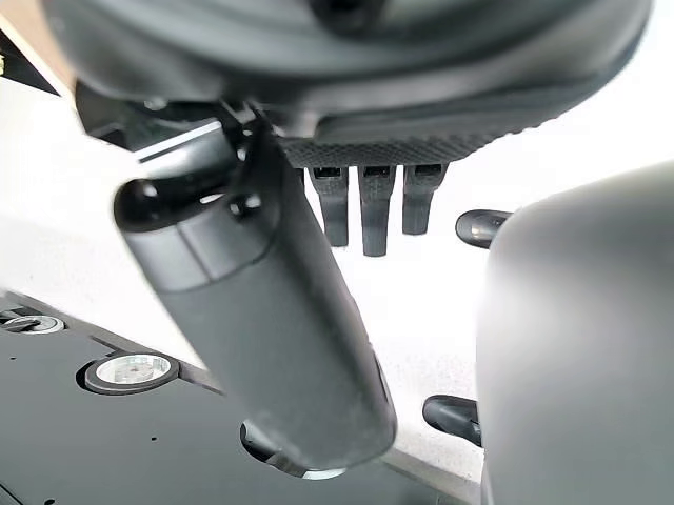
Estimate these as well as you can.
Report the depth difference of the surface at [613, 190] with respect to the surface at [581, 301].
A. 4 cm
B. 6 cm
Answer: B.
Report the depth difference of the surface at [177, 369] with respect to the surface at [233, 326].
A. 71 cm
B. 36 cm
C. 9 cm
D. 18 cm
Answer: A.
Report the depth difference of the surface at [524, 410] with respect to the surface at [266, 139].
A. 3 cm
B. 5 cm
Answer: B.
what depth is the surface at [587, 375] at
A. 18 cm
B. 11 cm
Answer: B.
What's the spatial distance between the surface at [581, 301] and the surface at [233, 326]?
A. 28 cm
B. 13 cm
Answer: B.
